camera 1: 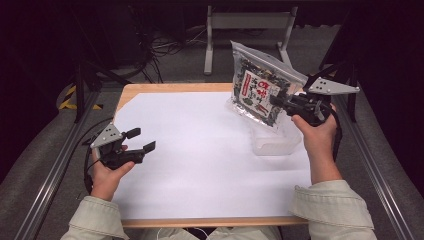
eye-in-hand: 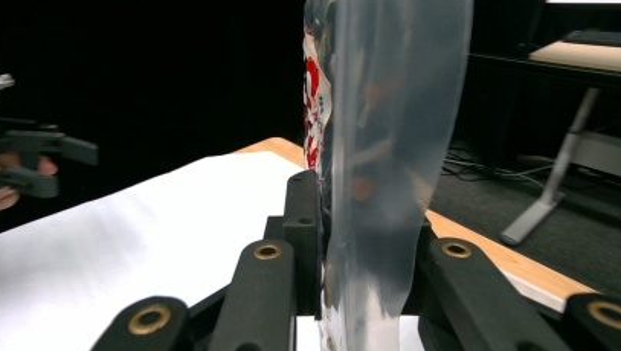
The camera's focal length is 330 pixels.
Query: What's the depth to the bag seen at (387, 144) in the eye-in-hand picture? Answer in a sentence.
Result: The distance from the camera to the bag seen at (387, 144) in the eye-in-hand picture is 2.4 inches.
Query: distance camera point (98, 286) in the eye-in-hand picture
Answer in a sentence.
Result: In camera coordinates, point (98, 286) in the eye-in-hand picture has a depth of 15.4 inches.
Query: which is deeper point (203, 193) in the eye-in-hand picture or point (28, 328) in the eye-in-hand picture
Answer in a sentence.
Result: Out of point (203, 193) in the eye-in-hand picture and point (28, 328) in the eye-in-hand picture, the one further from the camera is point (203, 193) in the eye-in-hand picture.
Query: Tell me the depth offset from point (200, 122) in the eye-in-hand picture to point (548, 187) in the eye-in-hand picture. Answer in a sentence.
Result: The distance from the camera to point (548, 187) in the eye-in-hand picture exceeds that to point (200, 122) in the eye-in-hand picture by 7.6 inches.
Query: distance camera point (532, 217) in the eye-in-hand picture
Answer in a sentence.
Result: In camera coordinates, point (532, 217) in the eye-in-hand picture has a depth of 56.2 inches.
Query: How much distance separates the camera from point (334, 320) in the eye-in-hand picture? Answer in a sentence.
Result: The distance between the lens and point (334, 320) in the eye-in-hand picture is 3.3 inches.
